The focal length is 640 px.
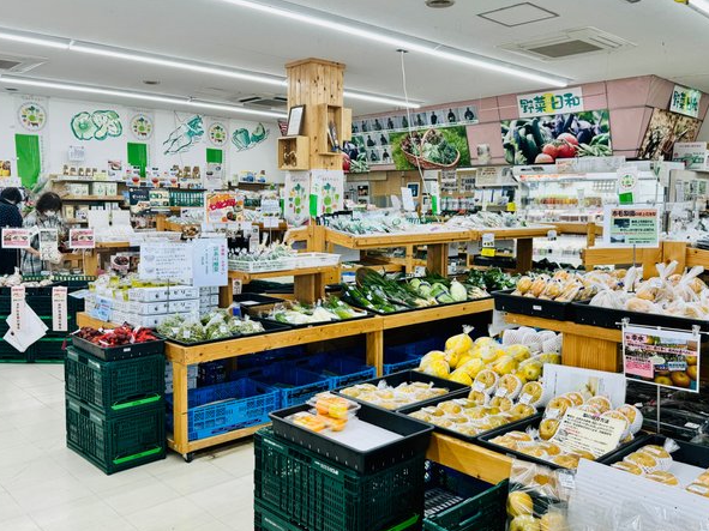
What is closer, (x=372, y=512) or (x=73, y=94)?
(x=372, y=512)

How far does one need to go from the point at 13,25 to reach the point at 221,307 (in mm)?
4293

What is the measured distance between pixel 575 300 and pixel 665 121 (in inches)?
322

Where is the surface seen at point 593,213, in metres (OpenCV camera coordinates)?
(2.95, -0.64, 7.97)

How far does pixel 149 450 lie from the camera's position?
4.09 metres

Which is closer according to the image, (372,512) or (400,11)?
(372,512)

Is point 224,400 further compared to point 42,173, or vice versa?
point 42,173

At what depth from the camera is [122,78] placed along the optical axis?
9.75 metres

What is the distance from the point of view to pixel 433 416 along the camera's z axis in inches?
104

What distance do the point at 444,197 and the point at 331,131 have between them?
200 inches

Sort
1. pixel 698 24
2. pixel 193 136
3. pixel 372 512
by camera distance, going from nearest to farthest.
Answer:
pixel 372 512, pixel 698 24, pixel 193 136

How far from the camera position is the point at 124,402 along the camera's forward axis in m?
3.95

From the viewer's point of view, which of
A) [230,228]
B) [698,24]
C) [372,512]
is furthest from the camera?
[698,24]

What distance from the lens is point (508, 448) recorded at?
7.49ft

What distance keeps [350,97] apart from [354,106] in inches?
47.8

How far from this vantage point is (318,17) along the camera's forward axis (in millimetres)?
6437

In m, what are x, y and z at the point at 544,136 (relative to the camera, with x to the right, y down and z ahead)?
(3.12, -2.14, 10.63)

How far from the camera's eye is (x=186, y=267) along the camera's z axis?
4.57 meters

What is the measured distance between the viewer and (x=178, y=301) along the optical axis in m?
4.48

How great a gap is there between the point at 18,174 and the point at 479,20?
854 cm

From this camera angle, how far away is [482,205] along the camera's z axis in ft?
38.1

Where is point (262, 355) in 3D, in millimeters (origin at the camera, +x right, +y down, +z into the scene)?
(-782, 762, 5425)

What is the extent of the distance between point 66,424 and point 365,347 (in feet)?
7.79
